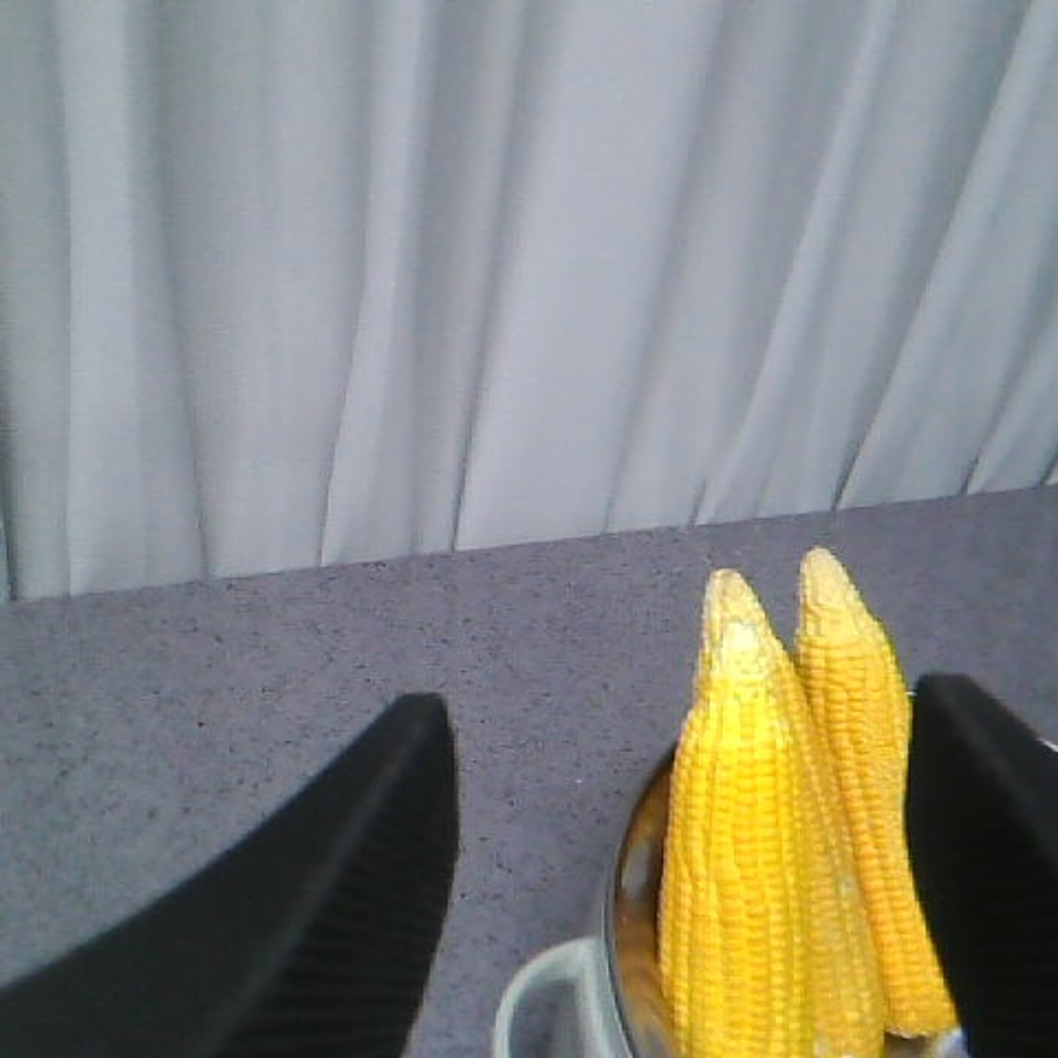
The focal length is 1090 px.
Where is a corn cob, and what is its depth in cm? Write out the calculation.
Pixel: (737, 981)
Edges: (666, 843), (805, 839)
Size in the image = sqrt((805 - 666)^2 + (843 - 839)^2) = 139 px
Actual size ≈ 4.5 cm
Distance from the camera = focal length * actual size / size in the image = 1090 * 4.5 / 139 = 35.3 cm
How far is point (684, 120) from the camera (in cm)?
59.4
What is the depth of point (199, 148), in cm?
51.3
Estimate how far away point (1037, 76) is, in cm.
67.4
